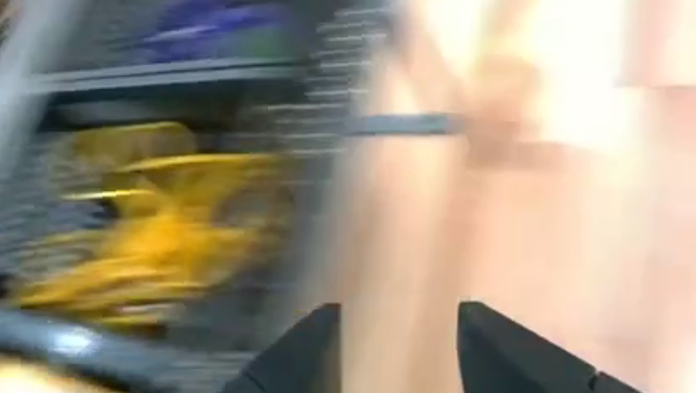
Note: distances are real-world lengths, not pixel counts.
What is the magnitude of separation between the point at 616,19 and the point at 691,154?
11.5 centimetres

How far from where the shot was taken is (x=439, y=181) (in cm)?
38.2

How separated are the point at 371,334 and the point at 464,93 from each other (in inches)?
7.32

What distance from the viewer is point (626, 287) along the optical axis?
304 millimetres

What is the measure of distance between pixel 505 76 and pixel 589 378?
35.4 cm

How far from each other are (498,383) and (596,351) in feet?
0.81

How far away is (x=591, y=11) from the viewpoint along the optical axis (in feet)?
1.29

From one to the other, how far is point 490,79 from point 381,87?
8.5cm

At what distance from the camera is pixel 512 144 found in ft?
1.22

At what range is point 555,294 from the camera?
31.7 centimetres

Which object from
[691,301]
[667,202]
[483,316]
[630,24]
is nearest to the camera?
[483,316]

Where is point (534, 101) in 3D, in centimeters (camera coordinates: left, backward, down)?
(-12.7, -38.0, -6.4)

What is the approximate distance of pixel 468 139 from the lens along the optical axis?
38.8cm

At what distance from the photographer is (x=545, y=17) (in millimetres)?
407

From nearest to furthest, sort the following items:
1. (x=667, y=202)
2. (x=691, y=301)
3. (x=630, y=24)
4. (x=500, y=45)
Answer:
(x=691, y=301) → (x=667, y=202) → (x=630, y=24) → (x=500, y=45)

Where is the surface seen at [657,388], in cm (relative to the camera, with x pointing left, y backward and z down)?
(-15.9, -27.6, 9.9)

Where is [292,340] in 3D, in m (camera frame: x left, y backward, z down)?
(0.009, -0.085, 0.022)

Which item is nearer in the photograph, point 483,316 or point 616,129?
point 483,316

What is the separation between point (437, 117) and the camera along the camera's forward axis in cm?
40.5

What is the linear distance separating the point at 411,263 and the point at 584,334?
11.3cm

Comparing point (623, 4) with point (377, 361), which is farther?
point (623, 4)

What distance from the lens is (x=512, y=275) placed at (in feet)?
1.09
